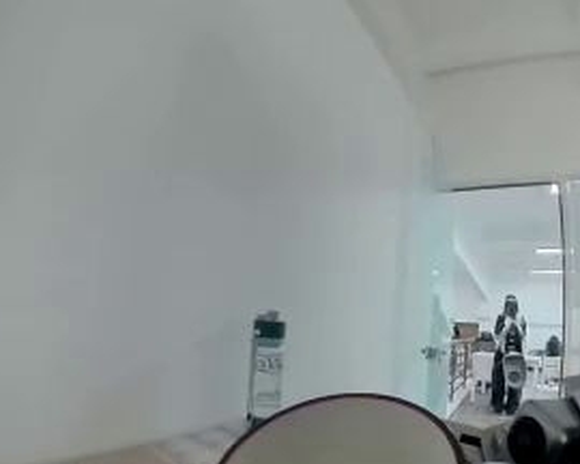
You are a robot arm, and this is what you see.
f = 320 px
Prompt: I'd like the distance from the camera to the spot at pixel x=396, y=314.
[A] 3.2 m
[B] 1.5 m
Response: [B] 1.5 m

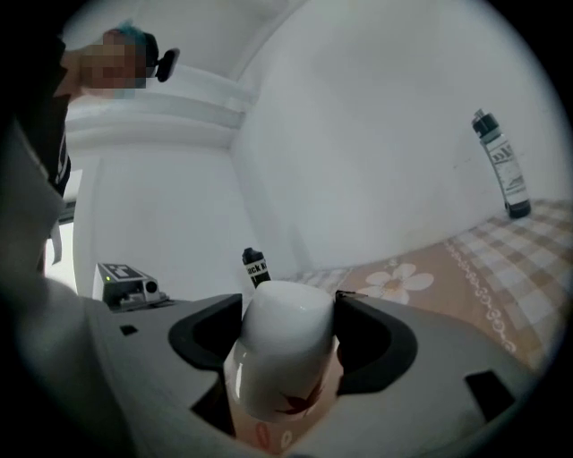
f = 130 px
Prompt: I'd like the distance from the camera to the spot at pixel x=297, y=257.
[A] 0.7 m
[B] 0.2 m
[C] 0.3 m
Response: [A] 0.7 m

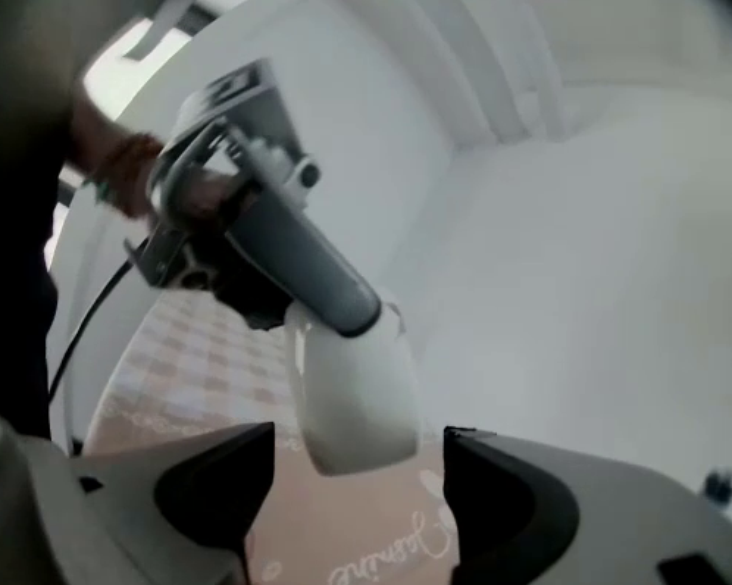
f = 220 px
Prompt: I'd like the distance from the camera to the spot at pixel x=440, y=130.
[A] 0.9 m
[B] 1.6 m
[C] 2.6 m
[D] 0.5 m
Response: [A] 0.9 m

